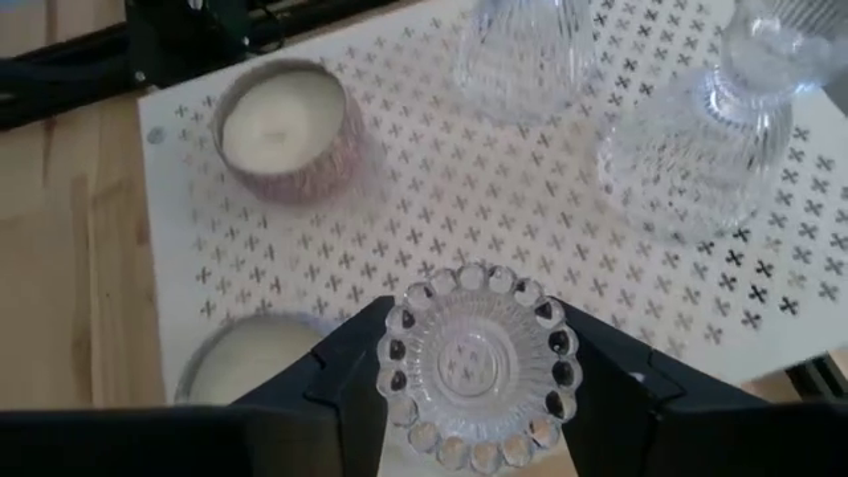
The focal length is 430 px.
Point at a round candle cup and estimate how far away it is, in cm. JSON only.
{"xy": [286, 118], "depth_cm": 18.4}
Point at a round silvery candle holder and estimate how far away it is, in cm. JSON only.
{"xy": [481, 375], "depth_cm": 8.2}
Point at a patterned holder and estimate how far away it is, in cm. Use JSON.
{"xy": [301, 186], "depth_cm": 17.3}
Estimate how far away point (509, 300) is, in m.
0.085
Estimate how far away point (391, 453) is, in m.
0.160
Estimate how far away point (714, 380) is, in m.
0.064
